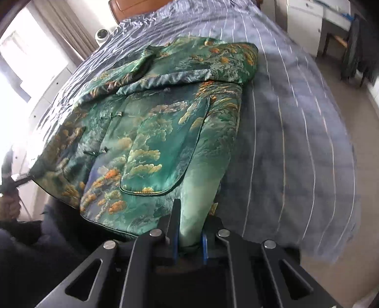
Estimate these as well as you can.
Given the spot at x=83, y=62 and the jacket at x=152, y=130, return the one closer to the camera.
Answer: The jacket at x=152, y=130
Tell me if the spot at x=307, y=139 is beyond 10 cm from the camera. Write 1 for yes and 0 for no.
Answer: 1
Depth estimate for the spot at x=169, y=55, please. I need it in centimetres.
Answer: About 33.9 cm
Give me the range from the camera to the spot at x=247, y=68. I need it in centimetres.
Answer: About 24.9 cm
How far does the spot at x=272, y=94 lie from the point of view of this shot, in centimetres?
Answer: About 25.5 cm
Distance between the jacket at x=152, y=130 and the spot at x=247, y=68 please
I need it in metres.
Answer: About 0.220 m
